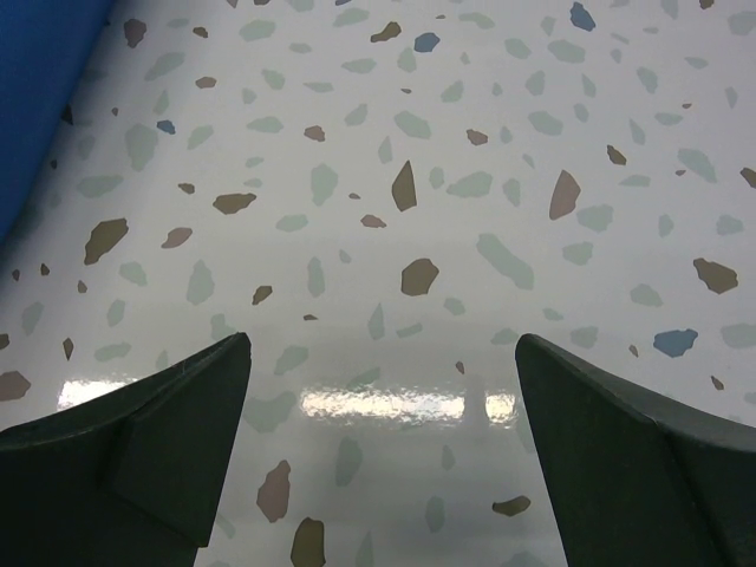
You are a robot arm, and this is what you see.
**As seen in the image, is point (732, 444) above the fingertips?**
no

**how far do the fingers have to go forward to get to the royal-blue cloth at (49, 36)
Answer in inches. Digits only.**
4.8

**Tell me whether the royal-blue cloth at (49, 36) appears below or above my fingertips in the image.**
above

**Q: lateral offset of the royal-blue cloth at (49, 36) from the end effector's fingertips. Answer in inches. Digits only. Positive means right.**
-5.5

